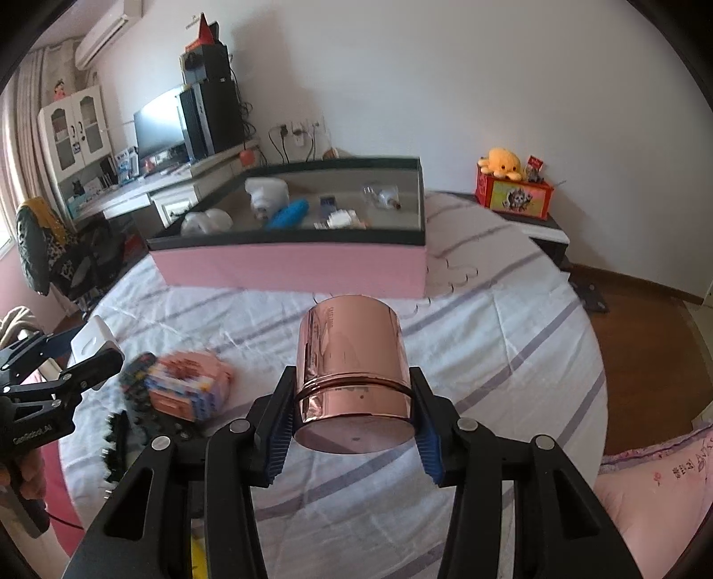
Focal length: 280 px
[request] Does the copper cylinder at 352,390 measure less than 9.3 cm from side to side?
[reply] Yep
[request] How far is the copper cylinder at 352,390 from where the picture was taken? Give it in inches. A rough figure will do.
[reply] 3 in
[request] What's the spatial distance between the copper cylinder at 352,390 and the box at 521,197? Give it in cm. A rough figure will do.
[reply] 118 cm
